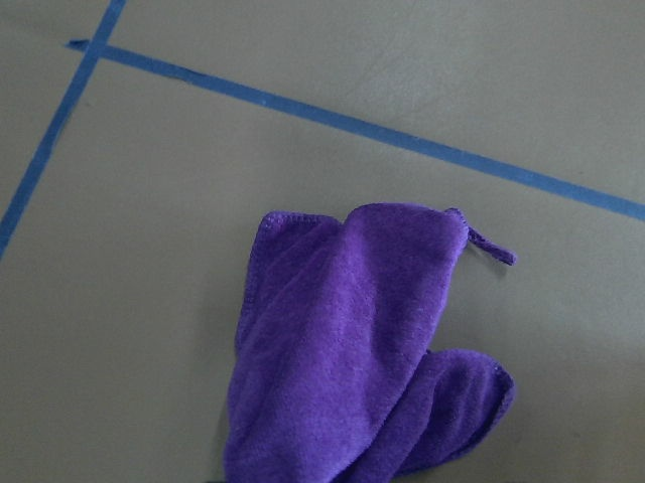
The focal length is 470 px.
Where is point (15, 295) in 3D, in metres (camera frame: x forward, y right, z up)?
(0.257, -0.170, -0.031)

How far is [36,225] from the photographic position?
10.44 inches

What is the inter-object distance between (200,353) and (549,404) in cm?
19.3

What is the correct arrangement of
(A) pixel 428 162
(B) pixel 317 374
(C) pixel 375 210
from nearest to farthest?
(B) pixel 317 374, (C) pixel 375 210, (A) pixel 428 162

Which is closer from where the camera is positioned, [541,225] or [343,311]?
[343,311]

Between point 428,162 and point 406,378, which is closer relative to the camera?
point 406,378

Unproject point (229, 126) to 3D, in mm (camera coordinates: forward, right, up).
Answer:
(283, -57, 69)

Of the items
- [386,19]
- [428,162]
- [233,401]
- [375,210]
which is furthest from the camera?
[386,19]

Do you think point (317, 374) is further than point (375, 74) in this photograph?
No

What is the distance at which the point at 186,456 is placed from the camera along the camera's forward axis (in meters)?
0.242

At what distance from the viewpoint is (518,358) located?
259mm

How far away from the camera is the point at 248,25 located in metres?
0.298

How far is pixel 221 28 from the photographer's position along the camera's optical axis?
0.297 m

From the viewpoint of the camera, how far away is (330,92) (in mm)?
290

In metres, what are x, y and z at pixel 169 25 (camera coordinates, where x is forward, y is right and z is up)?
(0.296, -0.098, 0.136)

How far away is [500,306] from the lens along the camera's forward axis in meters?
0.265

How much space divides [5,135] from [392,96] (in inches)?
9.22

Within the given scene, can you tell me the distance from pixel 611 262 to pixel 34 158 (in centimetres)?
34.4

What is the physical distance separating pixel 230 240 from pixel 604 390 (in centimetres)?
22.5

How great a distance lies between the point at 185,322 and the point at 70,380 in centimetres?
6.7

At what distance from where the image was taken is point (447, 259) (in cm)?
23.8

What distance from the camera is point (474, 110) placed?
29.1 cm

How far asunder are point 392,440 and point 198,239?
14.9 cm
